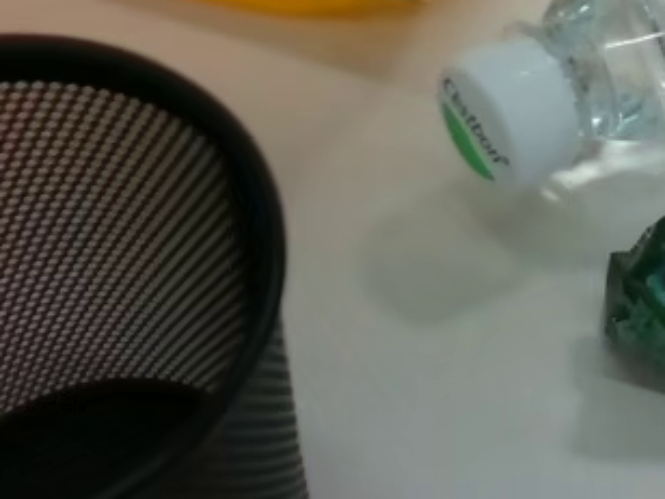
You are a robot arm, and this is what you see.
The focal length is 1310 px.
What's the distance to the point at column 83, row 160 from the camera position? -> Somewhere near 8.5 in.
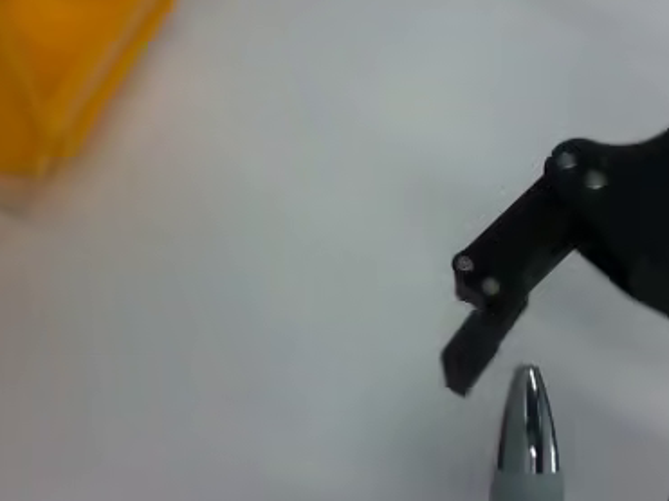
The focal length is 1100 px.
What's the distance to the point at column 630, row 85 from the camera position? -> Somewhere near 22.5 in.
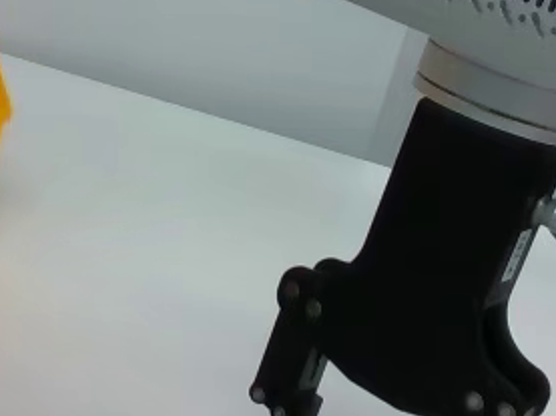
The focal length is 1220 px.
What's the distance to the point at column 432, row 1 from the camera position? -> Somewhere near 12.5 in.
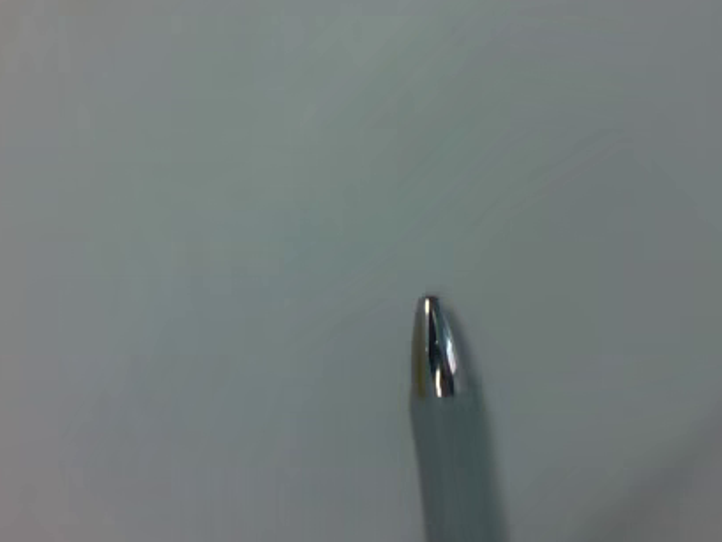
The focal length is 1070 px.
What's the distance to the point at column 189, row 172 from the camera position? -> Somewhere near 7.6 in.
